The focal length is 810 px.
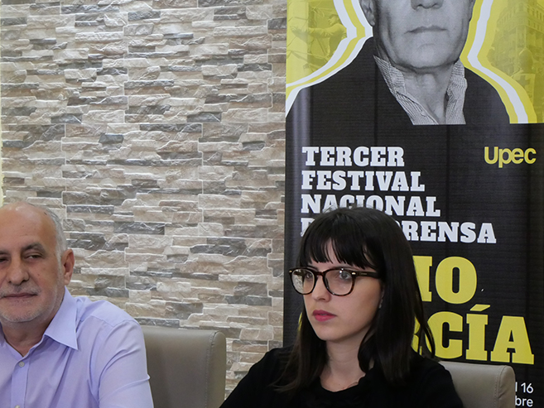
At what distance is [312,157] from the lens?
302 centimetres

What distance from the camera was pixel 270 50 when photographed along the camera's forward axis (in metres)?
3.51

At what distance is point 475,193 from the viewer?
2832 mm

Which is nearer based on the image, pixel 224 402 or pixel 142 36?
pixel 224 402

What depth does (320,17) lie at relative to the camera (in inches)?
118

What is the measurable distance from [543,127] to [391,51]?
1.93 ft

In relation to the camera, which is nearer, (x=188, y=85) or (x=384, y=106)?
(x=384, y=106)

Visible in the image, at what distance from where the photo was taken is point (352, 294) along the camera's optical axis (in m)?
1.60

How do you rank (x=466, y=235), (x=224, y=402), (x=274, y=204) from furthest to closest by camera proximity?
(x=274, y=204), (x=466, y=235), (x=224, y=402)

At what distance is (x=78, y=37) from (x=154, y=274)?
1157mm

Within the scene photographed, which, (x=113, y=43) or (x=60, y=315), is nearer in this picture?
(x=60, y=315)

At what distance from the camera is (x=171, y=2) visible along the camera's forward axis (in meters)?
3.64

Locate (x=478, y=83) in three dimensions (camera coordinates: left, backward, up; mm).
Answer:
(-708, -2820, 415)

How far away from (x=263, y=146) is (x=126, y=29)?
0.85 meters

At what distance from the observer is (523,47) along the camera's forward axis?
9.12ft

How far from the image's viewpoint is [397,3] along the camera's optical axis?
9.47ft

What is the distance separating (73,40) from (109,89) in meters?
0.30

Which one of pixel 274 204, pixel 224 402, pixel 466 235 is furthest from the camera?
pixel 274 204

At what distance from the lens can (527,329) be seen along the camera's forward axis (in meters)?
2.75

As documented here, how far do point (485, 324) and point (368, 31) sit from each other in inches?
44.0

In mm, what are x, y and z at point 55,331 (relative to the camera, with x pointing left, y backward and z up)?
(500, -1855, -295)

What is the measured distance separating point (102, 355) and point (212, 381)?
0.26 meters

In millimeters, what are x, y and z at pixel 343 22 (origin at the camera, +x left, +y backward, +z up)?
(-257, -2970, 656)
